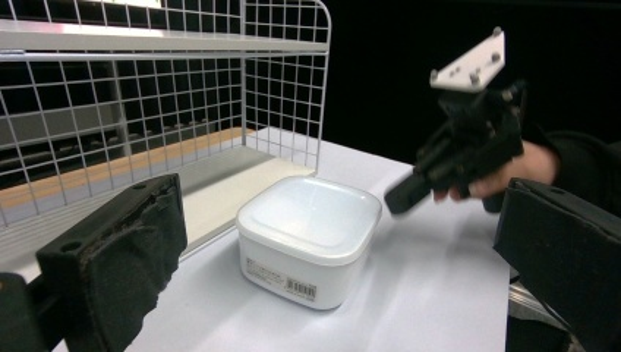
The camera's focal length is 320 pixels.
Depth order question: does the point at <451, 233> come after the point at <473, 206> going away from the camera?
No
Now find how far the point at <238, 154> is from the point at <473, 206>. Reply in plain English.
Straight-line distance, the point at <473, 206> to the point at <238, 154>: 37.5 centimetres.
Compare the depth of the point at <497, 316> and the point at <37, 192>; which is closer to the camera? Use a full sentence.
Of the point at <497, 316> and the point at <37, 192>, nearest the camera position is the point at <497, 316>.
At what distance from the camera does the point at <238, 154> appear? Use a full sentence.
The point at <238, 154> appears at a camera distance of 53.1 centimetres.
If you measured straight from the point at <186, 308> to the point at <37, 192> with a ruler, what would you get? Use a full sentence.
Taking depth into account, the point at <186, 308> and the point at <37, 192> are 28.7 centimetres apart.
Less than 40 centimetres between the lens and the point at <186, 308>?
Yes
